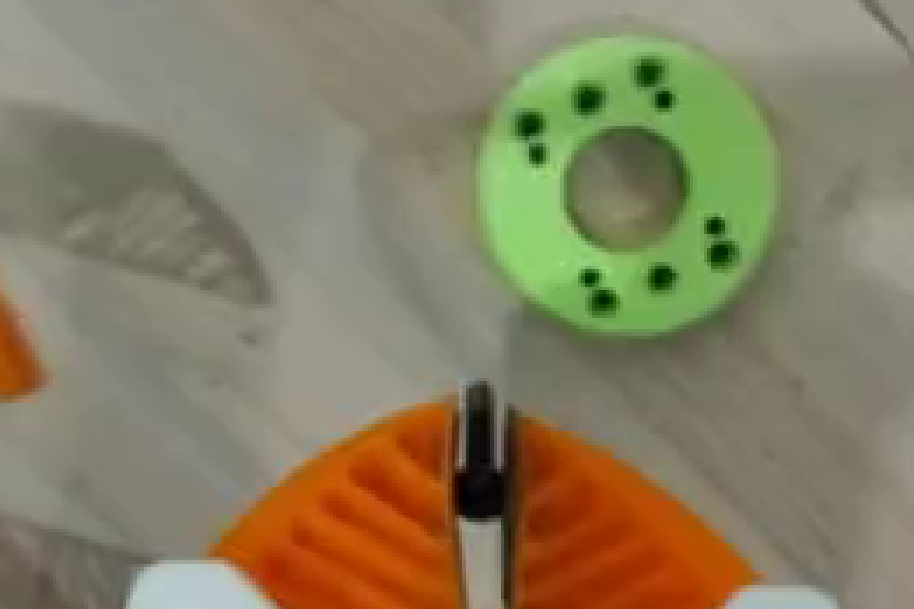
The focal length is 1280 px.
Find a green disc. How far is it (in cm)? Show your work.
Position in the image: (621, 82)
Endpoints: (626, 36), (626, 334)
Span in pixels = 334 - 36 = 298 px
True span ~ 8.8 cm
Distance = focal length * true span / span in pixels = 1280 * 8.8 / 298 = 37.8 cm
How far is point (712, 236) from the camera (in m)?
0.389
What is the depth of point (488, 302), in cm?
41.2
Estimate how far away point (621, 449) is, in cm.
41.9
